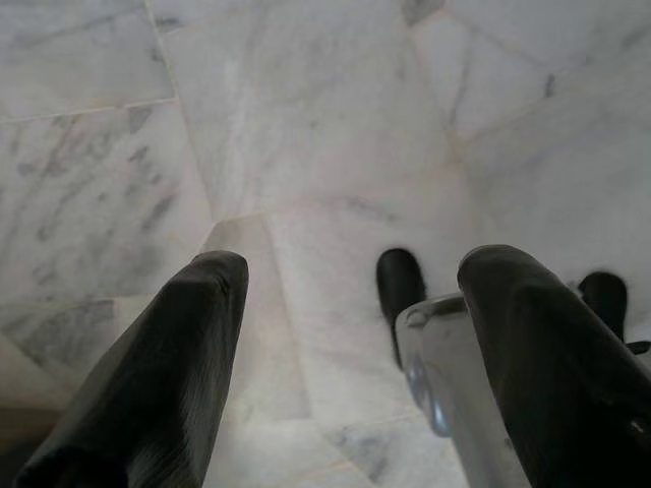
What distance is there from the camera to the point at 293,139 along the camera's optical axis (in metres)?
0.640

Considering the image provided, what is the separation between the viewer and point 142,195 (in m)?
0.665

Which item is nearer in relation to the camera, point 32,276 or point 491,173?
point 491,173

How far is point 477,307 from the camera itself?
9.2 centimetres

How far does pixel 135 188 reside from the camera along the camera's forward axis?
666 mm

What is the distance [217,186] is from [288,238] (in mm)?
141

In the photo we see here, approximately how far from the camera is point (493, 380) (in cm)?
8.6

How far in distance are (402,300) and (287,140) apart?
30.1 cm

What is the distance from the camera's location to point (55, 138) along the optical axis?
680 millimetres

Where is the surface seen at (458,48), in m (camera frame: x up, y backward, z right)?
(0.295, -0.612, 0.202)

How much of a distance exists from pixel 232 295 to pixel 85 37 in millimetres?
773

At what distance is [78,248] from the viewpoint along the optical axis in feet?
2.232

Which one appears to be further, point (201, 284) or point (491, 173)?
point (491, 173)

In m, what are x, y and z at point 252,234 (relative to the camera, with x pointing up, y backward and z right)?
(0.015, -0.649, -0.114)

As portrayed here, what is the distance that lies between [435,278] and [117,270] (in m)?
0.513

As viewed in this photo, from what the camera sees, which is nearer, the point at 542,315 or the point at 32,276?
the point at 542,315

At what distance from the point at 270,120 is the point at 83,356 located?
499 millimetres

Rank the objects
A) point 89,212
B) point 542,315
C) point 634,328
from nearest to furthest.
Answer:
point 542,315 < point 634,328 < point 89,212

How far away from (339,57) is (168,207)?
0.360 metres

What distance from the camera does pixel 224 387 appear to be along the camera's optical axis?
84 mm

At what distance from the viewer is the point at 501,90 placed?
0.608 m

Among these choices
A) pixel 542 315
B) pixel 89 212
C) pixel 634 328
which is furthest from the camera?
pixel 89 212

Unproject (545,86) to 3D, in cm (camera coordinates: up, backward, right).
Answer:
(23.3, -60.1, 32.8)
